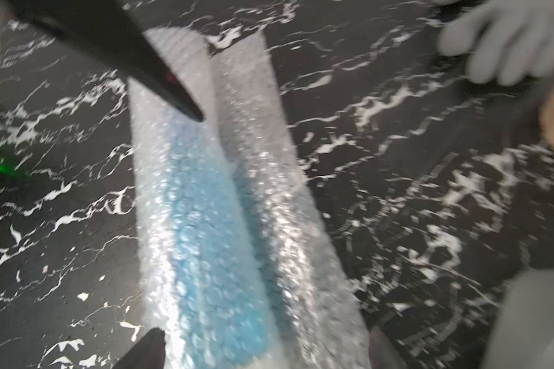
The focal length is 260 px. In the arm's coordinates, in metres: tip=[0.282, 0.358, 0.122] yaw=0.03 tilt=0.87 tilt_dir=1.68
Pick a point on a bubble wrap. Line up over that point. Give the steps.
Bubble wrap: at (249, 302)
Going straight down, the gripper lands at: (283, 326)
Error right in the image ≈ -0.020 m
Error up in the image ≈ 0.015 m
Image right, in the arm's axes = (cos(yaw), sin(yaw)) = (cos(0.03), sin(0.03)) = (1.000, 0.030)
Image up, in the arm's axes = (-sin(yaw), cos(yaw)) = (-0.030, 1.000)
Move = error right · image right + error up · image up = -0.020 · (1.000, 0.030) + 0.015 · (-0.030, 1.000) = (-0.020, 0.014) m
Goal = tip + move = (0.282, 0.358) + (-0.020, 0.014) = (0.262, 0.372) m
Distance to move = √((-0.020)² + 0.014²) = 0.024 m
Already lined up (within 0.02 m)? 0.024 ≥ 0.02, so no
